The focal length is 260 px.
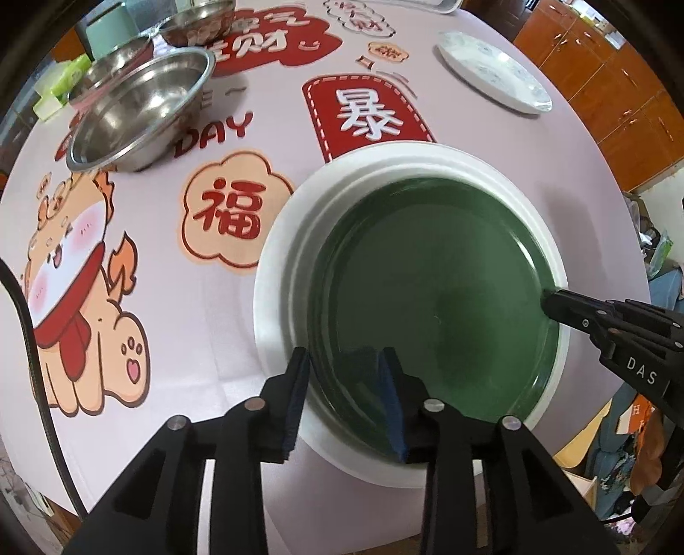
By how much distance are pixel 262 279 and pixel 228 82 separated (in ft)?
0.721

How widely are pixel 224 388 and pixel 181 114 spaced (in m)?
0.187

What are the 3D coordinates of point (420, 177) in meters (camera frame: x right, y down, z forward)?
(0.053, -0.075, 0.159)

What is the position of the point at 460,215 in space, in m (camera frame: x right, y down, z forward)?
(0.083, -0.051, 0.163)

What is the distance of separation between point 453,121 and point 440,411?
245mm

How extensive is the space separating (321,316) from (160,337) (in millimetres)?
106

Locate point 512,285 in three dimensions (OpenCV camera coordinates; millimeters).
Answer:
(121, -3, 156)

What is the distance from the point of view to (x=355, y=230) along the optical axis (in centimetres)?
15.4

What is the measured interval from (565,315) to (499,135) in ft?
0.627

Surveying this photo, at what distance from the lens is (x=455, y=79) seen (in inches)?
8.47

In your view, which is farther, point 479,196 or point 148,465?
point 479,196

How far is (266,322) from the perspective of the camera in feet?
0.428

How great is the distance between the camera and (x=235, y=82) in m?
0.184

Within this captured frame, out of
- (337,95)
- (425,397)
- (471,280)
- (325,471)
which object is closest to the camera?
(425,397)

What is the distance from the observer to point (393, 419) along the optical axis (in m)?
0.081

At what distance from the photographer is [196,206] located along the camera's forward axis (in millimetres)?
157

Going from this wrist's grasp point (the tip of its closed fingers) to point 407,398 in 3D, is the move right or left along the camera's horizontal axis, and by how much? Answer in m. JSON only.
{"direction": "right", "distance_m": 0.023}

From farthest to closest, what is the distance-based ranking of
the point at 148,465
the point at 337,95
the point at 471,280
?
1. the point at 337,95
2. the point at 471,280
3. the point at 148,465

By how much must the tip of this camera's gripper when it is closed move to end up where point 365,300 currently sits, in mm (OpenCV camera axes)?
(15, -28, 18)

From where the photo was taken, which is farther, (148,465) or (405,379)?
(405,379)

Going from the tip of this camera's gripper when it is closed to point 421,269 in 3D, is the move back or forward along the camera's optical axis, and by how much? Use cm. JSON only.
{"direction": "forward", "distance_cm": 2.4}

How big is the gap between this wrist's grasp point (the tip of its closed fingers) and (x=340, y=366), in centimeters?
1.1

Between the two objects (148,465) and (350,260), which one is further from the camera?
(350,260)

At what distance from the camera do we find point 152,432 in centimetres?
12.5

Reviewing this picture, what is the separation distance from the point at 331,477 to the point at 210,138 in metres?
0.261

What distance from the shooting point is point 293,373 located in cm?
9.8

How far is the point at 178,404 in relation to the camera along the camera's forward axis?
132 mm
